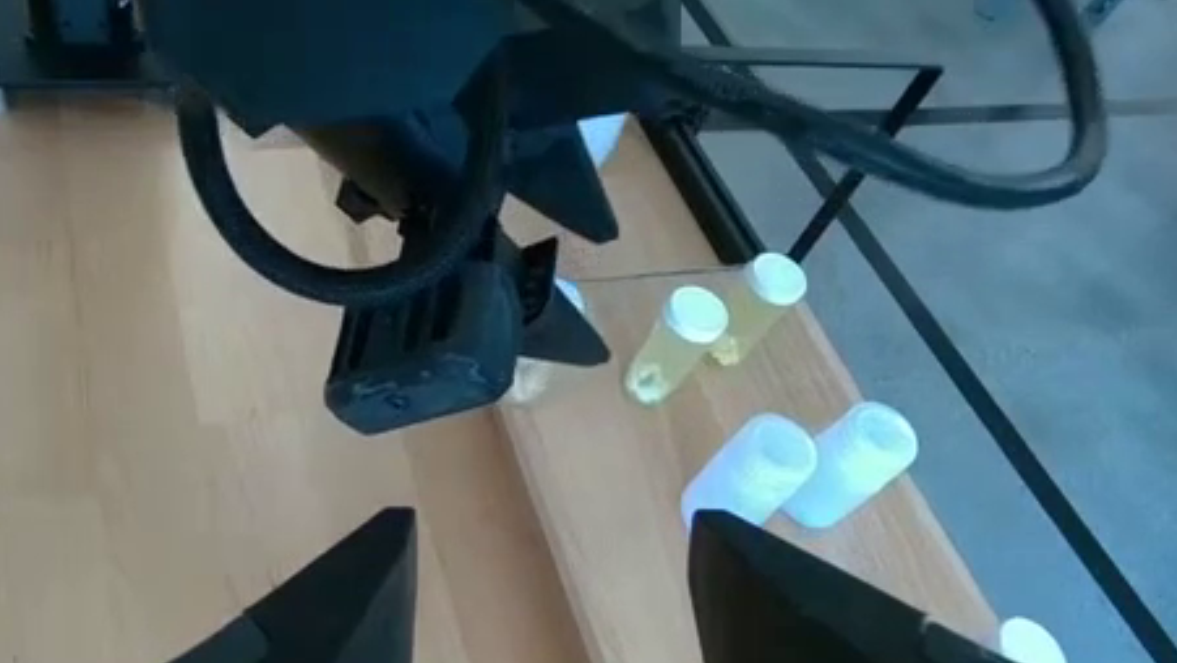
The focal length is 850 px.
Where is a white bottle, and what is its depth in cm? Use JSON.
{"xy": [870, 445], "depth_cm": 34.8}
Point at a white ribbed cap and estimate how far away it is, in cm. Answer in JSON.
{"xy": [695, 311], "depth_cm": 36.6}
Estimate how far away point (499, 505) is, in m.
0.413
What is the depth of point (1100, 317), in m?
2.035
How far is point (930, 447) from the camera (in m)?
1.665
